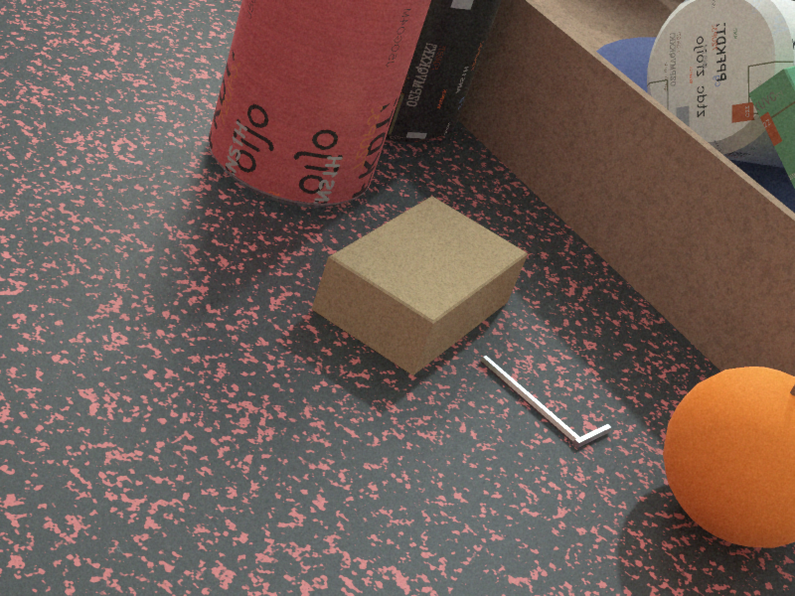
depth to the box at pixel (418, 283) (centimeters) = 51.3
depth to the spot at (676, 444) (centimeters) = 47.3
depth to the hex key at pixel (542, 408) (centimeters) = 51.3
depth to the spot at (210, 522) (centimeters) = 42.1
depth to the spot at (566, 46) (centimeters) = 62.5
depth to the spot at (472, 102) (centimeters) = 68.2
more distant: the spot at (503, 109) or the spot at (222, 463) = spot at (503, 109)
